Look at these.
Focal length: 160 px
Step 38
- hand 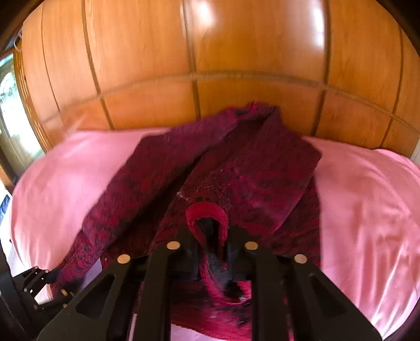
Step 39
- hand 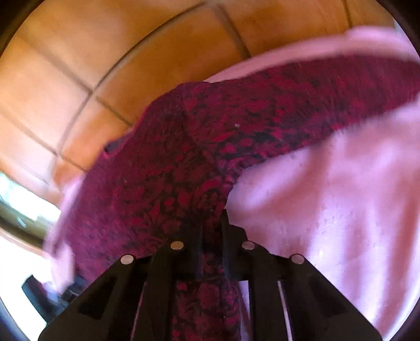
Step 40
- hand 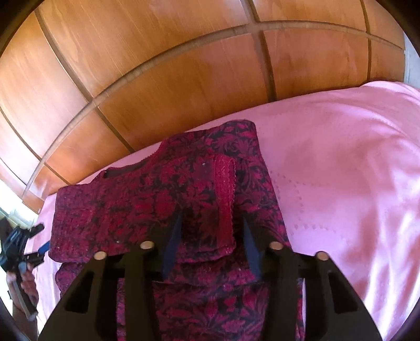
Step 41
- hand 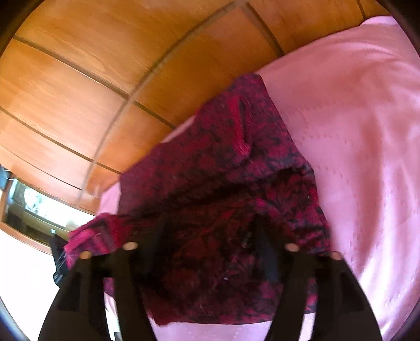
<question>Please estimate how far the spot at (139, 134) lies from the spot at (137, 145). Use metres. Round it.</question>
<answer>0.06 m</answer>
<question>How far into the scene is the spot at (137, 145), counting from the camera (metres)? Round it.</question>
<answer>0.54 m</answer>
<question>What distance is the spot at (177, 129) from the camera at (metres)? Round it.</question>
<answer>0.50 m</answer>
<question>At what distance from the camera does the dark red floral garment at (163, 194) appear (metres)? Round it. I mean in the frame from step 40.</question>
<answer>0.14 m</answer>
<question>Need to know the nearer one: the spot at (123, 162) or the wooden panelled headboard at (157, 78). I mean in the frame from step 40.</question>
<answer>The wooden panelled headboard at (157, 78)</answer>
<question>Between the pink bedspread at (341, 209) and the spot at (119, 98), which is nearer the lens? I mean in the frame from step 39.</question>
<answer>The pink bedspread at (341, 209)</answer>
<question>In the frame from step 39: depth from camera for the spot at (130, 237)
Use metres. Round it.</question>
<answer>0.15 m</answer>
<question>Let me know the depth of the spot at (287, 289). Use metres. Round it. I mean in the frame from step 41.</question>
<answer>0.05 m</answer>
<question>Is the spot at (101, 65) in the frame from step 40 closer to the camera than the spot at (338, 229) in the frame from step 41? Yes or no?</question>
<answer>No</answer>
